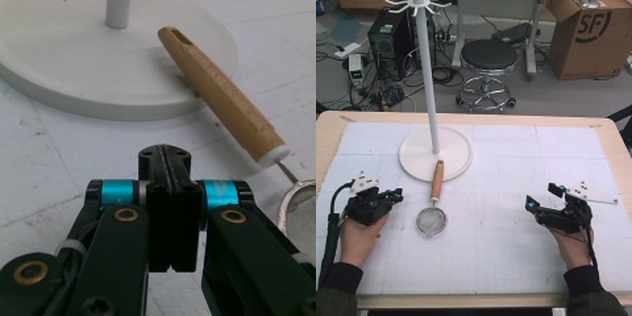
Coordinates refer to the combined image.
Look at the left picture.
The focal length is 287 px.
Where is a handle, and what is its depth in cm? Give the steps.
Pixel: (224, 99)
Edge pixels: (208, 105), (233, 84)
Apparent size = sqrt((233 - 208)**2 + (105 - 84)**2) = 33 px
Real size ~ 2.0 cm
Depth = focal length * real size / apparent size = 287 * 2.0 / 33 = 17.4 cm
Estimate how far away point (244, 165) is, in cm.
17.4
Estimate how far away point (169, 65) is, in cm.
21.1
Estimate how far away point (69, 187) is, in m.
0.14
